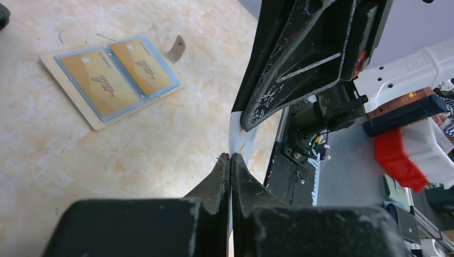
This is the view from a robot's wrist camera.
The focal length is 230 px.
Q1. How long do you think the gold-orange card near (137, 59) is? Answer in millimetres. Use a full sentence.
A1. The real-world length of the gold-orange card near (137, 59) comes to approximately 86 mm.

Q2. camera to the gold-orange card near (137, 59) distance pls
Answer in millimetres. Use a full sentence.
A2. The estimated depth of the gold-orange card near (137, 59) from the camera is 334 mm.

